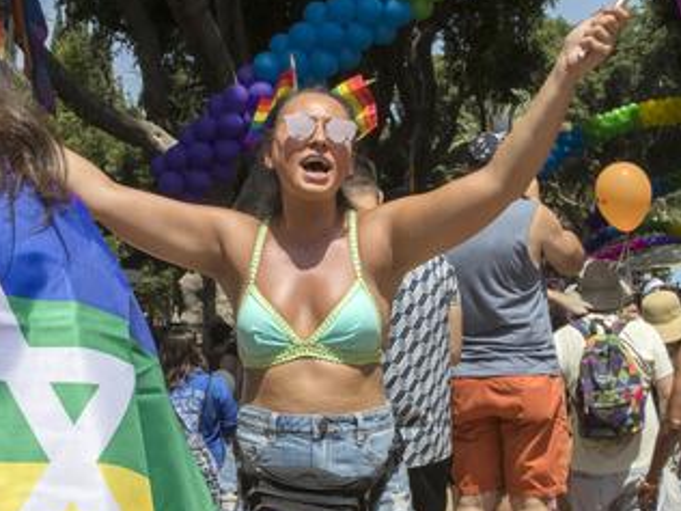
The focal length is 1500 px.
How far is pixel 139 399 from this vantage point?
2.14 meters

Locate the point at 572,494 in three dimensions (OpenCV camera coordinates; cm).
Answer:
(96, 99, 635)

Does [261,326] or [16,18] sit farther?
[16,18]

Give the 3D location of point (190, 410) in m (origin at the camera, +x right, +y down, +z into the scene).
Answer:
(-0.72, 0.75, 7.21)

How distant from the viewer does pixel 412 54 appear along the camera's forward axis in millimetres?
19906

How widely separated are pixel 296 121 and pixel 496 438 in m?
2.50

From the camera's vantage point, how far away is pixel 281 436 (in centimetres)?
369

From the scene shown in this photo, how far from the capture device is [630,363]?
617 centimetres

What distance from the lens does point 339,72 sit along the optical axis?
11.8 metres

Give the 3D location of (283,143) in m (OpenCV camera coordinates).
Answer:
(-0.14, -0.28, 3.78)

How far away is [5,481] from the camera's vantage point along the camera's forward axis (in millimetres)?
1970

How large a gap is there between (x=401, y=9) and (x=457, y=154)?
52.5ft

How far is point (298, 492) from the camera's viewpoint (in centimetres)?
372

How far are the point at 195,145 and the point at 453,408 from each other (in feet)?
19.2

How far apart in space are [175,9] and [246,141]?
1.98m

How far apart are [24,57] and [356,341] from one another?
6.65 feet

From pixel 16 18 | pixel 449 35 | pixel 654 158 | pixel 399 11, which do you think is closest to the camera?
pixel 16 18

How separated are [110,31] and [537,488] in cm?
1356

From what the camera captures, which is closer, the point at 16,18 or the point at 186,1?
the point at 16,18

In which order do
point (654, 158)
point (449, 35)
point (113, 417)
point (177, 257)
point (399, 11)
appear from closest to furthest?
1. point (113, 417)
2. point (177, 257)
3. point (399, 11)
4. point (449, 35)
5. point (654, 158)

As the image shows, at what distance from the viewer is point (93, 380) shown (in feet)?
6.71

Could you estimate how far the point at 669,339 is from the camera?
8154 mm

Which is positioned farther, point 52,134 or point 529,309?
point 529,309
